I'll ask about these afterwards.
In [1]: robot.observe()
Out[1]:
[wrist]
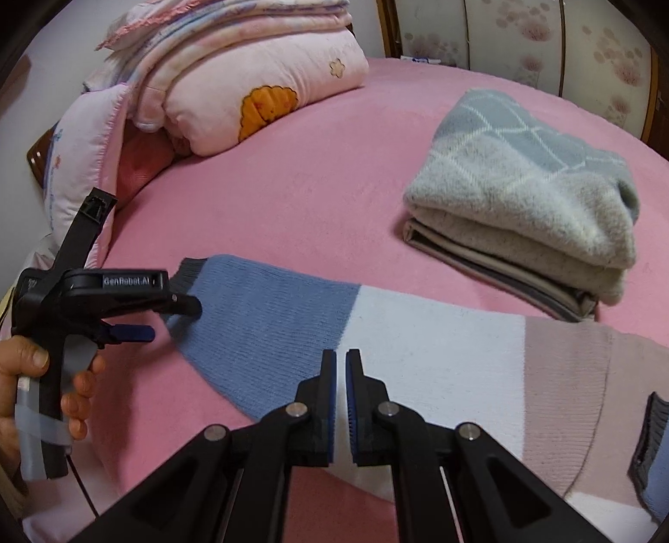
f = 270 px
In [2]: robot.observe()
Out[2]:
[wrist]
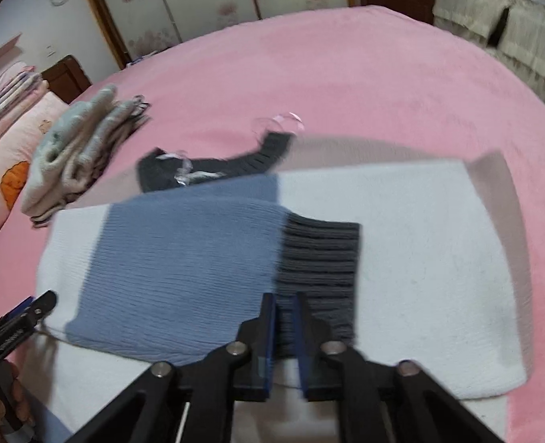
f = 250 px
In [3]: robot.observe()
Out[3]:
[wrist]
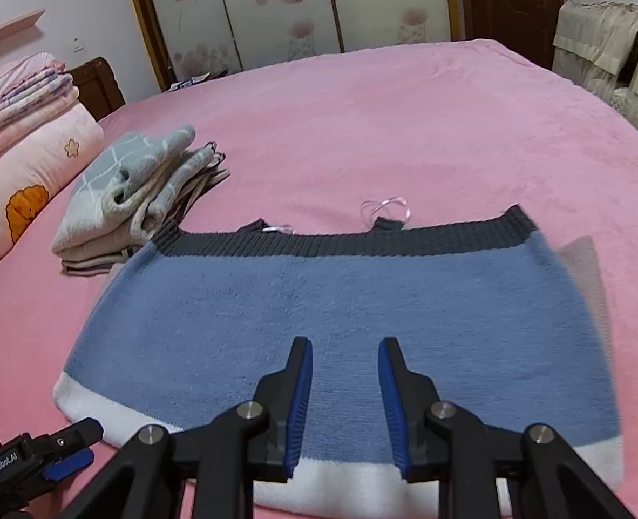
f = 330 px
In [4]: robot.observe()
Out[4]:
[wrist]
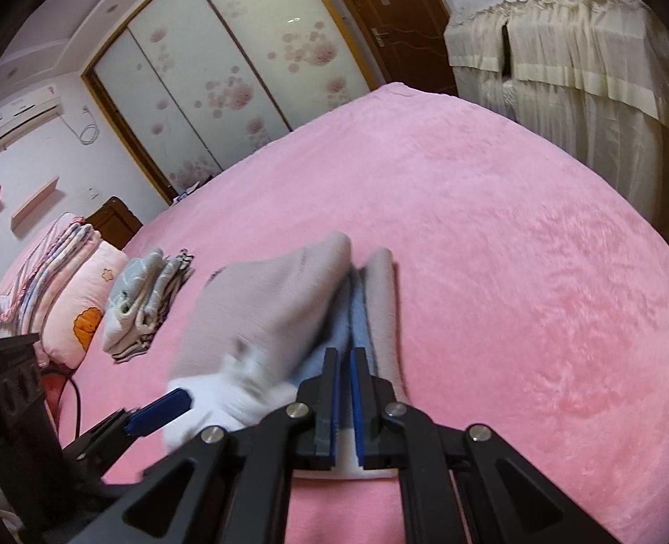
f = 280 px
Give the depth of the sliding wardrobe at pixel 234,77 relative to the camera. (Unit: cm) Approximately 165.0cm.
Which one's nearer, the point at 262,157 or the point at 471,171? The point at 471,171.
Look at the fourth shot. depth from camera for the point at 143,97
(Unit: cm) Approximately 162.9cm.
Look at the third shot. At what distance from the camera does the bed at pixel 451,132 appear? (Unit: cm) Approximately 45.3cm.
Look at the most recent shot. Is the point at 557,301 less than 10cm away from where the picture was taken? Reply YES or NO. NO.
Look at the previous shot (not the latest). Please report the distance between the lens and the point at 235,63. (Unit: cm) Approximately 199.8cm.
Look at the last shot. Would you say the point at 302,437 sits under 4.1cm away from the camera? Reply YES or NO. NO.
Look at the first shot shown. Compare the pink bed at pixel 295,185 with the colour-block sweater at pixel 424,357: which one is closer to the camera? The colour-block sweater.
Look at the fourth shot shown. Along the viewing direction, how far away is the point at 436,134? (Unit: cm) Approximately 46.2cm.
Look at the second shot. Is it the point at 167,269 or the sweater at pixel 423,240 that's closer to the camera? The sweater at pixel 423,240.
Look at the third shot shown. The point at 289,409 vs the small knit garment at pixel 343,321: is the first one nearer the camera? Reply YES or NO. YES.
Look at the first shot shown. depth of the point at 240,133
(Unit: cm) Approximately 52.0cm.
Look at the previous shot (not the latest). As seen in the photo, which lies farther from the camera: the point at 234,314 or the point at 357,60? The point at 357,60.
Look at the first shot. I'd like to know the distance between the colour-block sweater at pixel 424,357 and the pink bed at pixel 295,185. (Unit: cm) Approximately 28.4cm.
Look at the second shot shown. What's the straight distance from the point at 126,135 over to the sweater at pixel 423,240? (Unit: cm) Approximately 45.8cm.
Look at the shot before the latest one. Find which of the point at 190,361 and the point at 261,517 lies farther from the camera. The point at 190,361.
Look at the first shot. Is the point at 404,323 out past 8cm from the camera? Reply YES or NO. YES.
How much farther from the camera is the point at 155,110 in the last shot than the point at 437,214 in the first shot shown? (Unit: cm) 152.4cm.
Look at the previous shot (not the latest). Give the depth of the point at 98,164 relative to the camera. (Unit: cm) Approximately 47.8cm.
